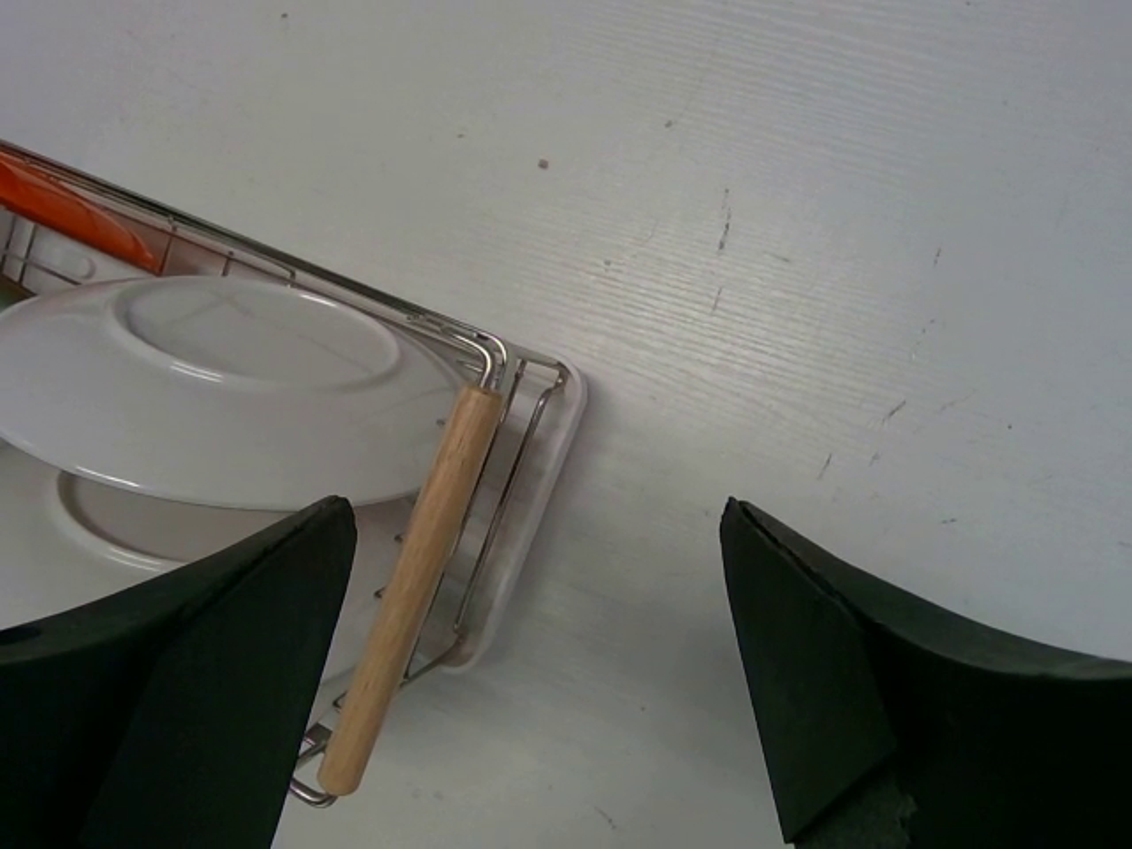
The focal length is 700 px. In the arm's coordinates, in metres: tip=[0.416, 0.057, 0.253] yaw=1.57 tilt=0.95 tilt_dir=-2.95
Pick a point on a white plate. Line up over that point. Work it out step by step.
White plate: pixel (202, 390)
Spot straight below the gripper: (668, 481)
Gap right in the image ≈ -0.136 m
Gap up in the image ≈ 0.034 m
Image right, in the arm's axes = (cos(yaw), sin(yaw)) = (cos(1.57), sin(1.57)) = (0.001, 1.000)
Image up, in the arm's axes = (-sin(yaw), cos(yaw)) = (-1.000, 0.001)
Move = gap right · image right + gap up · image up = -0.136 · (0.001, 1.000) + 0.034 · (-1.000, 0.001) = (-0.034, -0.136) m
Goal = tip + move = (0.416, 0.057) + (-0.034, -0.136) = (0.382, -0.079) m
Length of the move = √((-0.034)² + (-0.136)²) = 0.140 m
Lined up before the move (within 0.02 m)? 0.140 ≥ 0.02, so no
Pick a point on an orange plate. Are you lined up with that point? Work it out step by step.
Orange plate: pixel (32, 195)
Spot straight below the gripper: (668, 481)
Gap right in the image ≈ -0.280 m
Gap up in the image ≈ 0.134 m
Image right, in the arm's axes = (cos(yaw), sin(yaw)) = (cos(1.57), sin(1.57)) = (0.001, 1.000)
Image up, in the arm's axes = (-sin(yaw), cos(yaw)) = (-1.000, 0.001)
Move = gap right · image right + gap up · image up = -0.280 · (0.001, 1.000) + 0.134 · (-1.000, 0.001) = (-0.134, -0.280) m
Goal = tip + move = (0.416, 0.057) + (-0.134, -0.280) = (0.282, -0.223) m
Length of the move = √((-0.134)² + (-0.280)²) = 0.310 m
Lined up (within 0.02 m)? 0.310 ≥ 0.02, so no
